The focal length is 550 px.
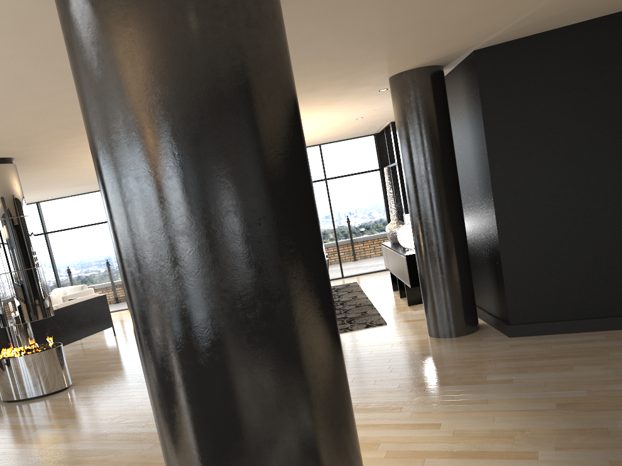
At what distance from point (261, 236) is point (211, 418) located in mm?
743

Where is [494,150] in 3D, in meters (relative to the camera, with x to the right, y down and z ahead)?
(1.71, -0.77, 5.28)

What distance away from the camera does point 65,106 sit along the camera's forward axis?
4530 mm

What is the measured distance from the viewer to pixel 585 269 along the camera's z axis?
5.10 m

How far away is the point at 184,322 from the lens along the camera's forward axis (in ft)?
6.90

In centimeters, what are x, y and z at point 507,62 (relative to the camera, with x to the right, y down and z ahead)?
(176, -152, 516)

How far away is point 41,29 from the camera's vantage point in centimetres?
289

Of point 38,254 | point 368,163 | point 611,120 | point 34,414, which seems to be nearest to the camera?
point 611,120

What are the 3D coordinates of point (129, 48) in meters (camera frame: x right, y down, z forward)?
(-0.64, -0.65, 2.05)

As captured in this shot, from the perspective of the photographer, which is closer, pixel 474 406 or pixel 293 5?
pixel 293 5

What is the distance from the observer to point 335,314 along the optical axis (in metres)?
2.48

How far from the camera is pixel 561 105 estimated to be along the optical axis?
5037mm

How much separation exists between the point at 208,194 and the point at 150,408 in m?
3.75

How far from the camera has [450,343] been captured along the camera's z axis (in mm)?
5545

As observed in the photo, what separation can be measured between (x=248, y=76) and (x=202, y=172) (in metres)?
0.41

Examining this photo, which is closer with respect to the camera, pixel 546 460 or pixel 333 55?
pixel 546 460

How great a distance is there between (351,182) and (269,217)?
920cm

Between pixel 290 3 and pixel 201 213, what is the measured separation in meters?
1.64

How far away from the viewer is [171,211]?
2.08 metres

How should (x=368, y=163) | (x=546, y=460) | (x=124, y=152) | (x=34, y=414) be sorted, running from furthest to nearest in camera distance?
(x=368, y=163), (x=34, y=414), (x=546, y=460), (x=124, y=152)

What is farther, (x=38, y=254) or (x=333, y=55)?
(x=38, y=254)

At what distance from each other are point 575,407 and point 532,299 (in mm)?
1801

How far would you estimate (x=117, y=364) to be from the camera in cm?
729
